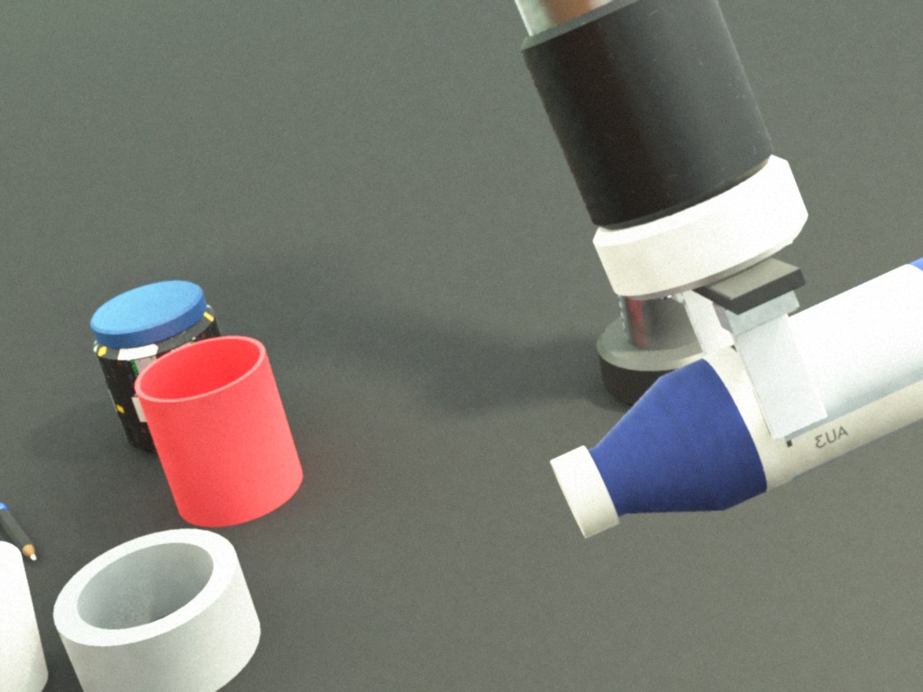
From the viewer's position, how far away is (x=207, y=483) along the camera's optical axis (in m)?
0.845

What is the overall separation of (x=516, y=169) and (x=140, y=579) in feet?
2.301

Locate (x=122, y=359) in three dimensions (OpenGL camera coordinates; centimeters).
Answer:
(-23.3, -0.9, -92.6)

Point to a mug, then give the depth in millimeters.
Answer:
[220, 431], 830 millimeters

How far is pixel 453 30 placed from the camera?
194.8 centimetres

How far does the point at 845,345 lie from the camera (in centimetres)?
45.5

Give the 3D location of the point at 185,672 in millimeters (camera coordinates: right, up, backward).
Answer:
(-143, -170, -699)

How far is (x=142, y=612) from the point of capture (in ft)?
2.549

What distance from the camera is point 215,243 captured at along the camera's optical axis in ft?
4.397

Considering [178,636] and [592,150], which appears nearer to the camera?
[592,150]

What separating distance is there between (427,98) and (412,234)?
44.9 cm

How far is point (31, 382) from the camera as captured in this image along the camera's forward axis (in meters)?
1.127

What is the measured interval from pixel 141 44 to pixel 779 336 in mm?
2071

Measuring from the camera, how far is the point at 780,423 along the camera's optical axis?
1.464 feet

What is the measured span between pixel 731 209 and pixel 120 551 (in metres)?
0.466

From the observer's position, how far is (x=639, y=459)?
0.461 m

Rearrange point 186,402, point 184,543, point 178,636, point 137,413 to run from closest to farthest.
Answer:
point 178,636 → point 184,543 → point 186,402 → point 137,413

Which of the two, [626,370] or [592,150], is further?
[626,370]

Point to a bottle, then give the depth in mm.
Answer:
(724, 428), 452 mm
